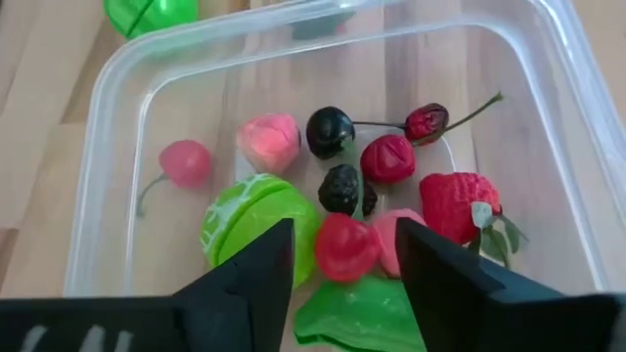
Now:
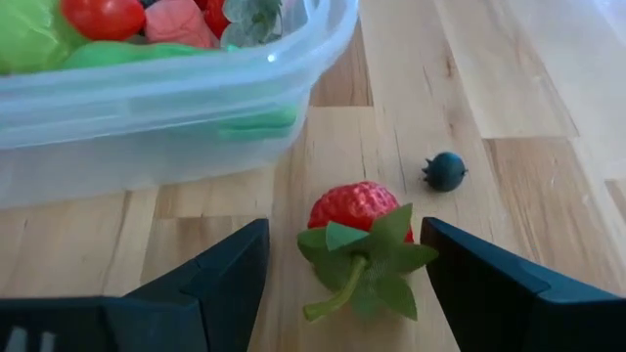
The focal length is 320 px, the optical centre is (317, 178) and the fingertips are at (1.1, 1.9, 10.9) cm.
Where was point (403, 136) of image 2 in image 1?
out of view
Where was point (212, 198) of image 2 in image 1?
out of view
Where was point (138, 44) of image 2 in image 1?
[382, 278]
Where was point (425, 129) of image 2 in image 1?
out of view
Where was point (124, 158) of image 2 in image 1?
out of view
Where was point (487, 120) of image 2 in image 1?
out of view
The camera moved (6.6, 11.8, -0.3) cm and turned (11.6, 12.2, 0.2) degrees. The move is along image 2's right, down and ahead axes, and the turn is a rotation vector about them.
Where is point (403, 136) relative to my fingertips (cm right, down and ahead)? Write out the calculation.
Same point in image 1: out of view, so can't triangulate
Depth by eye ≈ 13.4 cm
Right of the camera = (x - centre x) × depth / focal length = (403 - 317) × 13.4 / 320 = 3.6 cm
Down from the camera = (y - centre y) × depth / focal length = (136 - 178) × 13.4 / 320 = -1.8 cm
Offset = (right, down, depth) - fingertips = (3.6, -1.8, 13.4) - (1.1, 1.9, 10.9) = (2.5, -3.7, 2.5) cm
Between the fingers? no
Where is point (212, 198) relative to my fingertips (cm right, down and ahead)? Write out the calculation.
Same point in image 1: out of view, so can't triangulate
Depth by eye ≈ 12.0 cm
Right of the camera = (x - centre x) × depth / focal length = (212 - 317) × 12.0 / 320 = -3.9 cm
Down from the camera = (y - centre y) × depth / focal length = (198 - 178) × 12.0 / 320 = 0.8 cm
Offset = (right, down, depth) - fingertips = (-3.9, 0.8, 12.0) - (1.1, 1.9, 10.9) = (-5.0, -1.1, 1.1) cm
Between the fingers? no
